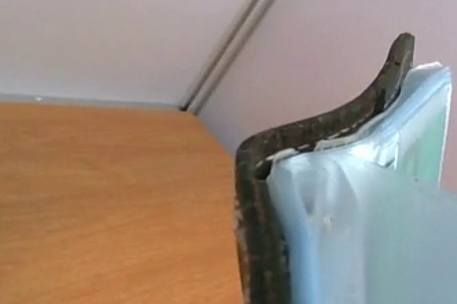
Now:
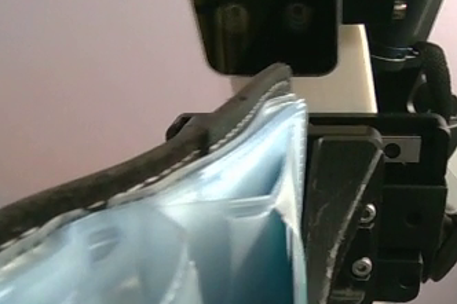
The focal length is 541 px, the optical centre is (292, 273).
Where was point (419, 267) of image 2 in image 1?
moved
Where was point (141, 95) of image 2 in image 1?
out of view
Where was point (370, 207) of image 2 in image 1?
moved
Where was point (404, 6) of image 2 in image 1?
out of view
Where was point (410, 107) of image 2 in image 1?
out of view
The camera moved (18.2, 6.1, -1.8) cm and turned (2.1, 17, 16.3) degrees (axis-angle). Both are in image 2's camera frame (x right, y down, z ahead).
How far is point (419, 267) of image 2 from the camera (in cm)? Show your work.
In image 1: it moved, so can't triangulate
Estimated depth ~ 20.3 cm
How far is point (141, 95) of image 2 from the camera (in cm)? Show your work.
In image 1: out of view, so can't triangulate
Estimated depth ~ 80.5 cm
